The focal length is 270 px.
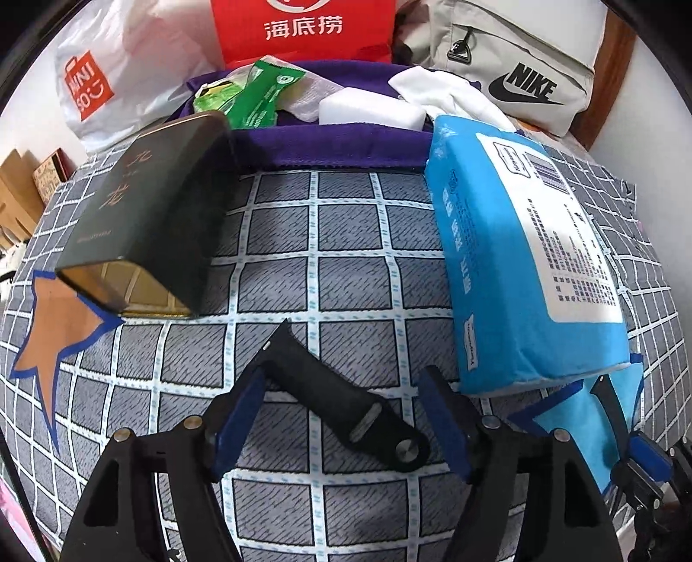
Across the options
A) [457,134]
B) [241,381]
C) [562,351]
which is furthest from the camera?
[457,134]

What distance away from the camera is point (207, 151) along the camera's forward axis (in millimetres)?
116

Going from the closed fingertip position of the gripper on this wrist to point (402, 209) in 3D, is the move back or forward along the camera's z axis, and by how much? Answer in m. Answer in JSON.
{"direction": "forward", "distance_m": 0.031}

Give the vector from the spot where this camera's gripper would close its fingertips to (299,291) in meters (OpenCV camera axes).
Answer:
(-0.022, -0.040, 0.006)

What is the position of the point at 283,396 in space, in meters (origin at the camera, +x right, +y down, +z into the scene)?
(-0.027, 0.044, 0.115)

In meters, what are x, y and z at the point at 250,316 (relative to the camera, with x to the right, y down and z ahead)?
(-0.047, 0.008, 0.130)

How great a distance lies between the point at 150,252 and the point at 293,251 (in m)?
0.080

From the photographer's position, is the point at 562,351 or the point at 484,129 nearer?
the point at 562,351

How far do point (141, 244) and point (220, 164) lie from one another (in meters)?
0.083

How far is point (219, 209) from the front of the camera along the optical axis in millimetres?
144

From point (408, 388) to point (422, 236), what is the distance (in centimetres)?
9.1

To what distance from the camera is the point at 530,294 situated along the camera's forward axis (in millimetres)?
76

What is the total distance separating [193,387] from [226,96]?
0.233m

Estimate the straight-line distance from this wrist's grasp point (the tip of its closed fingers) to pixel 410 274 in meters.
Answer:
0.062

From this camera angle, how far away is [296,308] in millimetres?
132

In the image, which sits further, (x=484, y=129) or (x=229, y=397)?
(x=484, y=129)

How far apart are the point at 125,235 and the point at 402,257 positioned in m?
0.140

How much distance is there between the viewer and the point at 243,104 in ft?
0.522

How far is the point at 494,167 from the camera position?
10.2 cm

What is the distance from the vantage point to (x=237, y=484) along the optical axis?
3.69 inches

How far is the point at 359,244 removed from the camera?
0.494ft

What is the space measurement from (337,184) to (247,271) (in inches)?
3.37

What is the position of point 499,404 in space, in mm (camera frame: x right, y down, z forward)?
(81, 53, 111)

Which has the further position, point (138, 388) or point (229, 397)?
point (138, 388)

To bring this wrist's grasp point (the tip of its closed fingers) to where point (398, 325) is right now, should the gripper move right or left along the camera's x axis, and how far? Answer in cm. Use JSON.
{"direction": "right", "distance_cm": 2.9}

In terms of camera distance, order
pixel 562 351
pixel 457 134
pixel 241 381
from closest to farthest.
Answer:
1. pixel 562 351
2. pixel 241 381
3. pixel 457 134

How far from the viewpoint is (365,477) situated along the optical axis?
98mm
